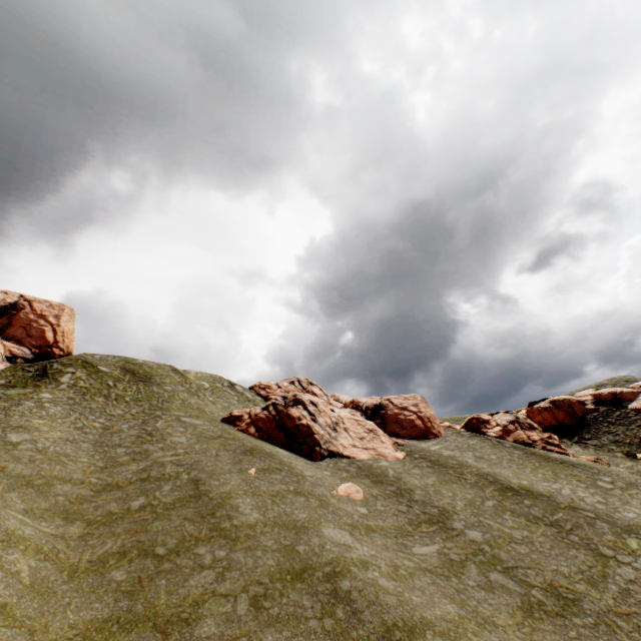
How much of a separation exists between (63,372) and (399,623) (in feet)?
125

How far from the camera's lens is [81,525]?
49.6ft

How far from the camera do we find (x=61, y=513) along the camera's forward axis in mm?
15500

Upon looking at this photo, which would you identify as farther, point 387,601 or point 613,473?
point 613,473

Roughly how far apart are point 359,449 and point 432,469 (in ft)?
23.1

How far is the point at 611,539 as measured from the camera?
18.0 m

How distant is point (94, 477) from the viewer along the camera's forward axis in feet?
64.0

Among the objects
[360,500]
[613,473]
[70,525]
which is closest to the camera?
[70,525]

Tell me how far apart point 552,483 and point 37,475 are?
3478 centimetres

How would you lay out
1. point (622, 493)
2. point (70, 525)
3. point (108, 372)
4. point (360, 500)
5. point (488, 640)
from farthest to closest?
point (108, 372)
point (622, 493)
point (360, 500)
point (70, 525)
point (488, 640)

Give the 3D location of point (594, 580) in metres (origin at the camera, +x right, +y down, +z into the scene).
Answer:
(13.19, 12.52, 15.44)

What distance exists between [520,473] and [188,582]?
26.2m

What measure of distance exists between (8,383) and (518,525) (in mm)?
43717

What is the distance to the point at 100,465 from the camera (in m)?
21.2

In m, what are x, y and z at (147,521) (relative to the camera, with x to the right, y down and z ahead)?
(-8.49, 9.87, 15.76)

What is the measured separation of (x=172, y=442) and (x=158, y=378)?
1837 cm

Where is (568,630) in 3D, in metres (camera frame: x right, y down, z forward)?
(9.97, 12.47, 12.89)

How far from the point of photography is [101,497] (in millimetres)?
17578

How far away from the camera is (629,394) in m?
46.3

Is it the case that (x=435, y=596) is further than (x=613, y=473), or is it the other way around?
(x=613, y=473)

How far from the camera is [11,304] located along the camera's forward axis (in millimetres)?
39031

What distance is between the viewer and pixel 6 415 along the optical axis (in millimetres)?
24812

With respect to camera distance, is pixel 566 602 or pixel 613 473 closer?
pixel 566 602
